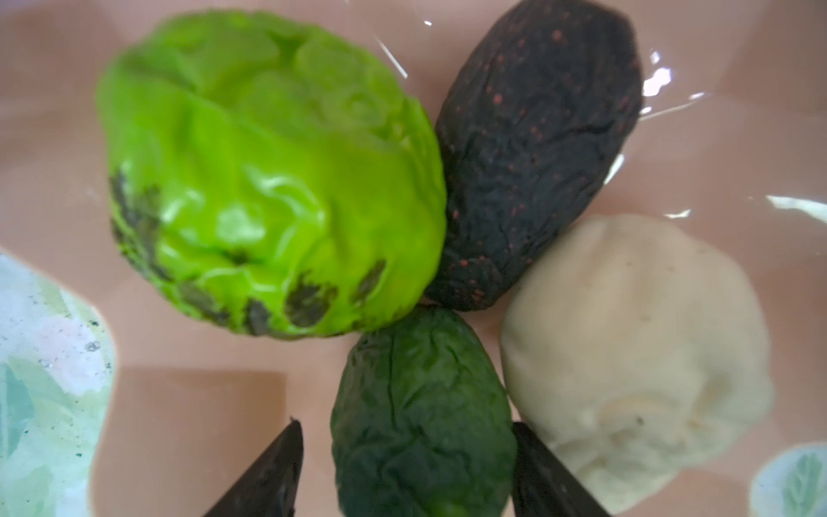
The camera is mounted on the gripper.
> Locate a dark green avocado and estimate the distance from the camera (cm).
[421, 416], 7.2 cm
> What's the left-right separation from the fingertips to the peach-pink dish at [188, 425]?
7.1 cm to the left
> Could you work out how far sideways the hand must move to line up with the dark speckled fruit at [532, 157]?
2.9 cm to the right
